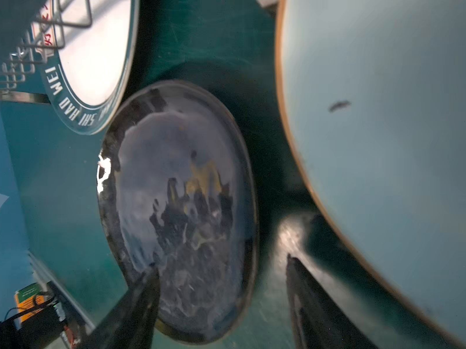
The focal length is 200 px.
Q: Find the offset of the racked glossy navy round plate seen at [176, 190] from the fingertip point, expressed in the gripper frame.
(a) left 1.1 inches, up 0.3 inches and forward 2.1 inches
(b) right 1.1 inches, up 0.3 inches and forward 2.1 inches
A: a
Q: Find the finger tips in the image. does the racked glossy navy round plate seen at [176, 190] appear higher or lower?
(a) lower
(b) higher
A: b
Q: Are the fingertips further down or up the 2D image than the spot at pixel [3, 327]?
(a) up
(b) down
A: a
